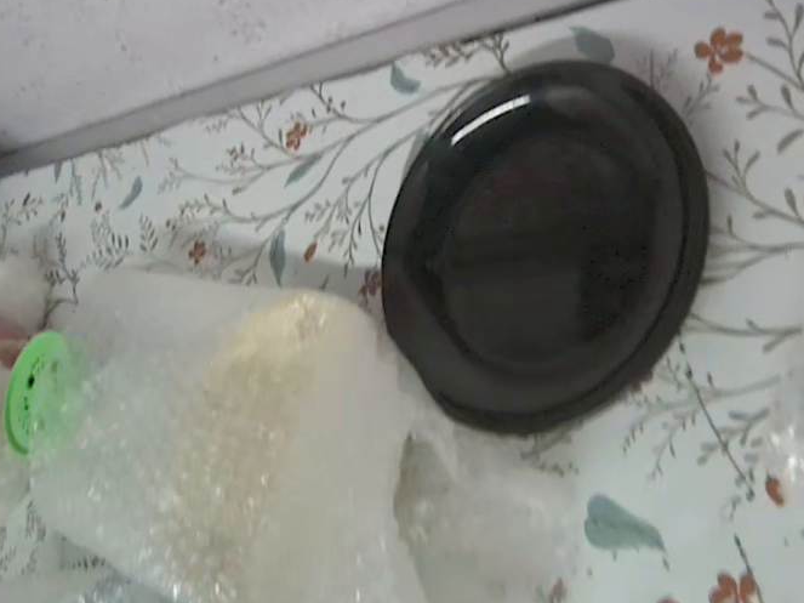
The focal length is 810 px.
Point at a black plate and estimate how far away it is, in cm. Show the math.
Position in the image: (552, 209)
Endpoints: (400, 349), (691, 141)
Span in the image = sqrt((691 - 400)^2 + (349 - 141)^2) = 358 px
Actual span: about 14.8 cm
Distance from the camera = focal length * actual span / span in the image = 810 * 14.8 / 358 = 33.5 cm
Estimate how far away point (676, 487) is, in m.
0.30
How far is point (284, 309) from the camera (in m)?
0.41
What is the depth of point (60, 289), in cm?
58.1
